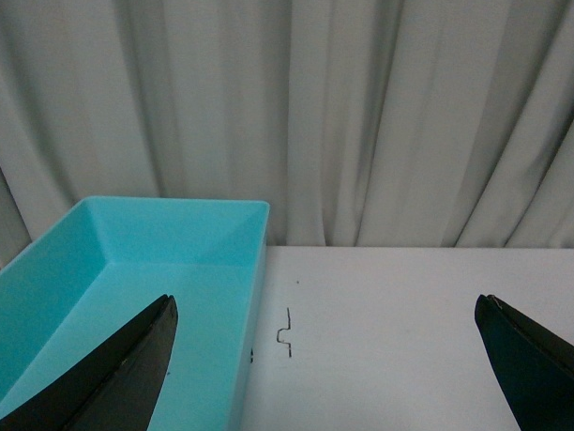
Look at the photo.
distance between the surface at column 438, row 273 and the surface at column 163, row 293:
37.3 cm
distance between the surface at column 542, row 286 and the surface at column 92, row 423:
58.5 cm
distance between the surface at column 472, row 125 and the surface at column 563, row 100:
10.9 cm
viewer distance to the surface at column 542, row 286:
50.3 cm
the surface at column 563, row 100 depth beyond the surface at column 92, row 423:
38.5 cm
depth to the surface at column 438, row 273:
52.2 cm
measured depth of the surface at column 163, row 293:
47.7 cm
